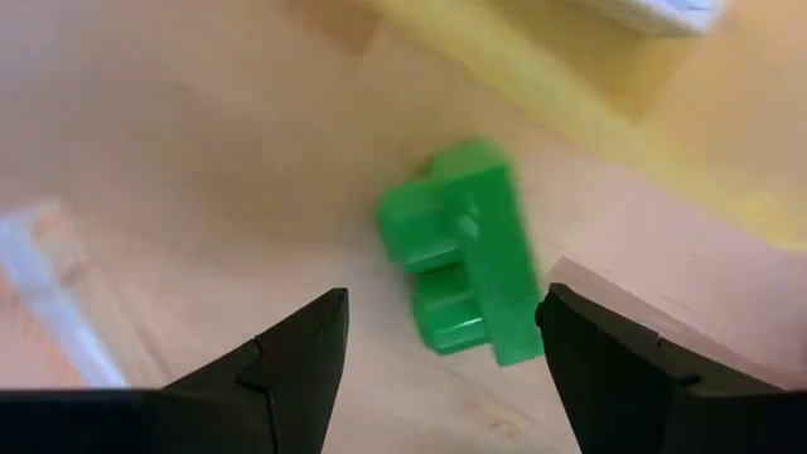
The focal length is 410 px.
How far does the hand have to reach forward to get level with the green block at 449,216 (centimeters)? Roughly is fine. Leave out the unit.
1

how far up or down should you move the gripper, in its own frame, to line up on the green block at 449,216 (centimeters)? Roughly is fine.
2 up

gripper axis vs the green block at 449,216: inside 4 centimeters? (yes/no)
Yes.

